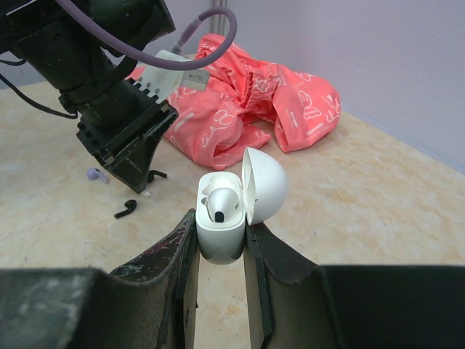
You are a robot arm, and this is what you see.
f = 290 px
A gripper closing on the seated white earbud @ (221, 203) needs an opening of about 1.3 cm.
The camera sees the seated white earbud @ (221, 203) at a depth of 11.4 cm.
